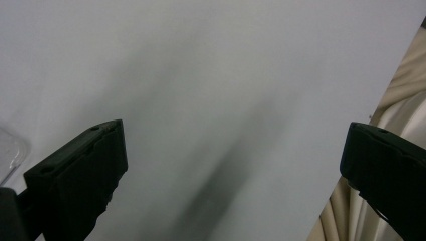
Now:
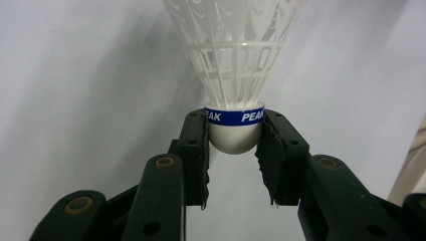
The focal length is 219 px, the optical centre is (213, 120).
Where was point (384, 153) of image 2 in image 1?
[376, 59]
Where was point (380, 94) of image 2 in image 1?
[373, 10]
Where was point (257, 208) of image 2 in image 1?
[256, 76]
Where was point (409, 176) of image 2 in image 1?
[404, 114]
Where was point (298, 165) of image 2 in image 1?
on the gripper
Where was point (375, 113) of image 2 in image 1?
[368, 24]
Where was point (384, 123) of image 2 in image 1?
[376, 33]
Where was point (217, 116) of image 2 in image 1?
moved
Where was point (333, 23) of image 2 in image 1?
out of view
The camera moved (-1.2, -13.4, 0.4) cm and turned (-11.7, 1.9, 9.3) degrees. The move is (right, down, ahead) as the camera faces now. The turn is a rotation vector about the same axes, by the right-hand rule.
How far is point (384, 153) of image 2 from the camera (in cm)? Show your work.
Match in image 1: (376, 59)
Lens distortion: small
Without the rotation = (376, 59) rotated by (11.7, -1.9, -9.3) degrees = (363, -18)
Shift in y = -18 − 153 = -171 px
Pixels from centre = -18 − 120 = -138 px
Depth = (focal length × move down − pixels from centre × move ahead) ÷ shift = (219 × (-13.4) − (-138) × 0.4) ÷ (-171) = (-2934.6 − (-55.2)) ÷ (-171) = -2879.4 ÷ (-171) = 16.8 cm
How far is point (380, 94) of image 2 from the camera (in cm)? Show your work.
Match in image 1: (373, 10)
Lens distortion: small
Without the rotation = (373, 10) rotated by (11.7, -1.9, -9.3) degrees = (359, -78)
Shift in y = -78 − 94 = -172 px
Pixels from centre = -78 − 120 = -198 px
Depth = (focal length × move down − pixels from centre × move ahead) ÷ shift = (219 × (-13.4) − (-198) × 0.4) ÷ (-172) = (-2934.6 − (-79.2)) ÷ (-172) = -2855.4 ÷ (-172) = 16.6 cm
